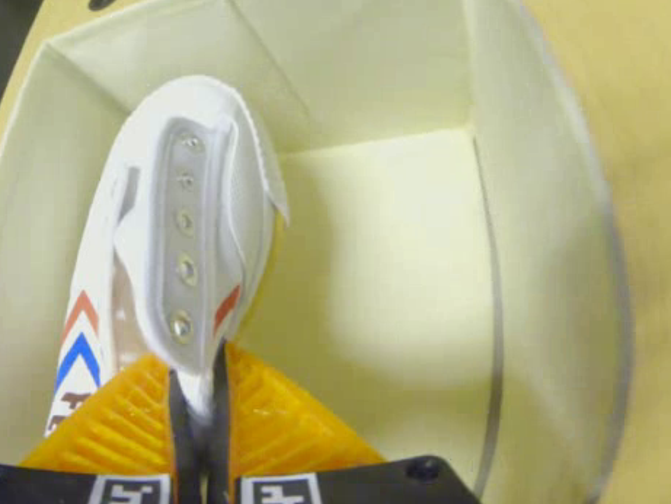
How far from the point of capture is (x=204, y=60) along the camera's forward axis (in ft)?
0.632

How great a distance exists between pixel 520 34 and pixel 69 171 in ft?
0.635

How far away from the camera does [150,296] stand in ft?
0.378

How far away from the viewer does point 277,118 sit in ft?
0.835

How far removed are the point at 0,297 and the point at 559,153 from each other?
20.1 centimetres

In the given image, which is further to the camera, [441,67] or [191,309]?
[441,67]

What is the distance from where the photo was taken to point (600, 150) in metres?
0.266

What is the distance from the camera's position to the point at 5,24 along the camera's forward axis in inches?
22.74

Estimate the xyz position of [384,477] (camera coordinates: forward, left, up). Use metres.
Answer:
(0.082, -0.012, -0.049)

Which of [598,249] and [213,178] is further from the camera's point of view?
[213,178]

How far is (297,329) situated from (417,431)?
10.0 centimetres

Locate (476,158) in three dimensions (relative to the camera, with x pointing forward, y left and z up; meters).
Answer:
(0.270, -0.085, 0.058)

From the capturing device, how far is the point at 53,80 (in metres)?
0.175

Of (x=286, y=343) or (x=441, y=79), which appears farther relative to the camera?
(x=286, y=343)

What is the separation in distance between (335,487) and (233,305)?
77 mm

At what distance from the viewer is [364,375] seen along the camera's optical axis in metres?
0.264

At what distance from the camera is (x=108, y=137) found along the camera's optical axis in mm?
211
